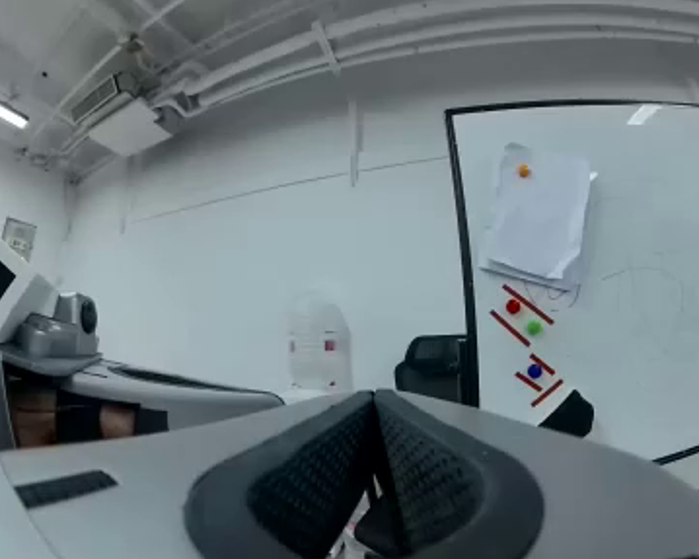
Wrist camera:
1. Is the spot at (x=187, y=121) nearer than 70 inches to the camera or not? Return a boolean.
False
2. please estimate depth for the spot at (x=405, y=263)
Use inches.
About 62.7 inches
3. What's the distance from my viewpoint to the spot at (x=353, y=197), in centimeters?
About 177.5 centimeters
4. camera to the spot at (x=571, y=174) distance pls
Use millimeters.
About 527 millimeters
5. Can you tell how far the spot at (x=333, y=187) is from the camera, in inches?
About 72.3 inches
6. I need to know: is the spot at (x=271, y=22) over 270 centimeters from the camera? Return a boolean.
False
